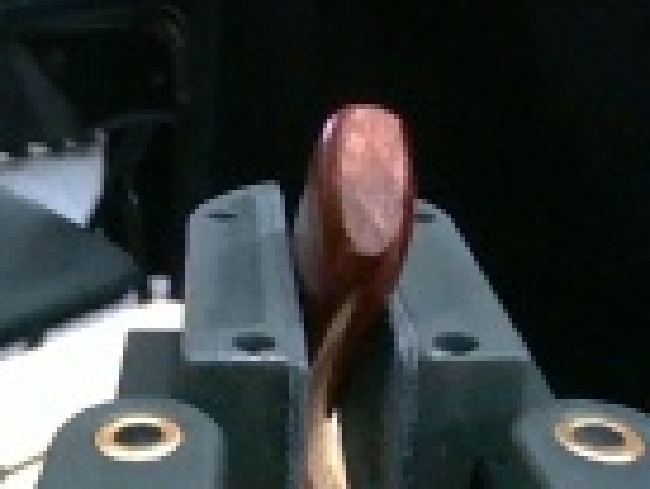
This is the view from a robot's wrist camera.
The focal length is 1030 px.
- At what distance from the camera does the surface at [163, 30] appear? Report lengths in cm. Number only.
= 103.0
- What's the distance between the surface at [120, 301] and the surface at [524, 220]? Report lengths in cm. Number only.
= 57.1
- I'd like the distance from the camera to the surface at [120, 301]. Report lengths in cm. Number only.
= 115.4
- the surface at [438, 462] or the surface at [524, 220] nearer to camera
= surface at [438, 462]
